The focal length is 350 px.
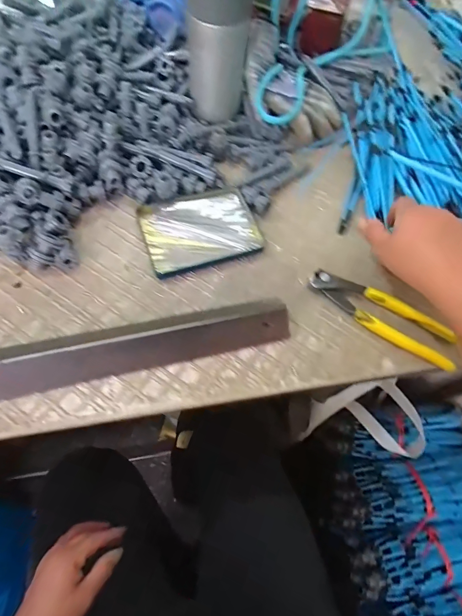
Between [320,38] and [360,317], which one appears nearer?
[360,317]

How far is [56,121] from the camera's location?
385mm

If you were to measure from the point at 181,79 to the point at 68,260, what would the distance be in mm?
289

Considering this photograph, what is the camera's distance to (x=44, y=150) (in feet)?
1.272

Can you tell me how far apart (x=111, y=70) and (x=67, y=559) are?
0.561m

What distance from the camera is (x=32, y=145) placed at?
0.385 meters

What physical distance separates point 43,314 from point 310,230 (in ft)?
1.010

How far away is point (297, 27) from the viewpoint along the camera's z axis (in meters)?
0.506

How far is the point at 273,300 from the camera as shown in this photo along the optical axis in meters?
0.373

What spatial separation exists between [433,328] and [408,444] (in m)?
0.427

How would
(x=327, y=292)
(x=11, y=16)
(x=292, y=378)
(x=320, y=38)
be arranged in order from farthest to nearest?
(x=320, y=38) → (x=11, y=16) → (x=327, y=292) → (x=292, y=378)

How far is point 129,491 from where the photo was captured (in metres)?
0.620

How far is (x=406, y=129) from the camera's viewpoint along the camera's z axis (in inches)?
18.85

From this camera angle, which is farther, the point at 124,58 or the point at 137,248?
the point at 124,58

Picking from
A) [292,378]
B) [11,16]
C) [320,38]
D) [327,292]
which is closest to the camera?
[292,378]

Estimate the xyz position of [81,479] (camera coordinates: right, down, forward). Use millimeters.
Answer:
(-262, 301, 613)

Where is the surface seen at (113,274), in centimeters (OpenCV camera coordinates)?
(-12.4, -3.5, 37.0)

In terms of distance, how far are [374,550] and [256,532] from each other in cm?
36.3

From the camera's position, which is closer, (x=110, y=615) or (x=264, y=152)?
(x=264, y=152)

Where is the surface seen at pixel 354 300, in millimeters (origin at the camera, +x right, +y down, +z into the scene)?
(134, -8, 379)

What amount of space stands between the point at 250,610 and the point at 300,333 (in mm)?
281

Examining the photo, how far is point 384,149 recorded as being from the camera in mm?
450

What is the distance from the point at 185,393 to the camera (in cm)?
32.4
